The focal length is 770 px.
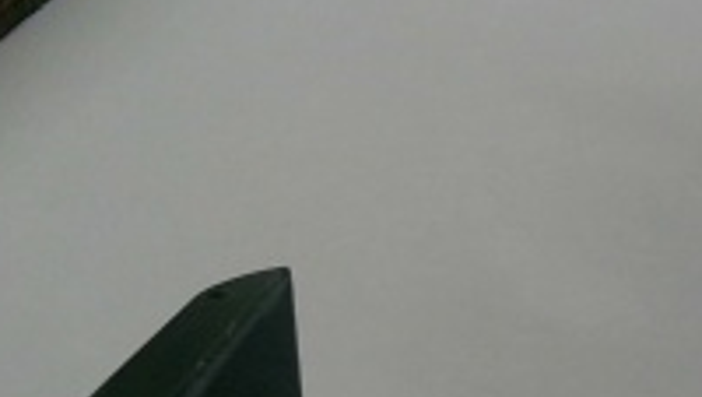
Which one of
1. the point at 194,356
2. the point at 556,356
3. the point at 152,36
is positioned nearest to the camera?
the point at 194,356

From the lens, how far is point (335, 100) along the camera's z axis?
0.852 feet

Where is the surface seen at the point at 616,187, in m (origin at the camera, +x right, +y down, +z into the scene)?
(0.071, -0.003, 0.197)

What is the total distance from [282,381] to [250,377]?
0.034ft

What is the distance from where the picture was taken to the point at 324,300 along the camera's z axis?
0.699ft

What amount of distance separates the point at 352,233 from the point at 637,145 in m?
0.084

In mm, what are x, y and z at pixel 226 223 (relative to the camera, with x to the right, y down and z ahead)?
(-37, 8, 245)

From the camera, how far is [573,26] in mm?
238

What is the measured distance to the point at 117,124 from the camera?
296 mm

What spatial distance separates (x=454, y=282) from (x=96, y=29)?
8.19 inches

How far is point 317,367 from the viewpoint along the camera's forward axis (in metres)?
0.201

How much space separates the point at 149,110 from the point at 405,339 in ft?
0.475

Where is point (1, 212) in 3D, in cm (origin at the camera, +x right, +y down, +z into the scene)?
(-11.7, 0.6, 29.0)

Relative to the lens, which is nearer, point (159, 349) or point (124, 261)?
point (159, 349)

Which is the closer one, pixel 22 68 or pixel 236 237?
pixel 236 237

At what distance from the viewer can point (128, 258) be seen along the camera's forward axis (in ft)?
0.829

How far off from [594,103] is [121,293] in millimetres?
152

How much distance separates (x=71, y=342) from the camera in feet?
0.789

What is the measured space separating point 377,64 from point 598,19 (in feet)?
0.242

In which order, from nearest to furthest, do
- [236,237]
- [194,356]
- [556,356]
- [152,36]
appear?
[194,356]
[556,356]
[236,237]
[152,36]

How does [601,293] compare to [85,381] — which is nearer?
[601,293]

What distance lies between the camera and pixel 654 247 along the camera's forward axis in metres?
0.182

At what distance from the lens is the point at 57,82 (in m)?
0.326
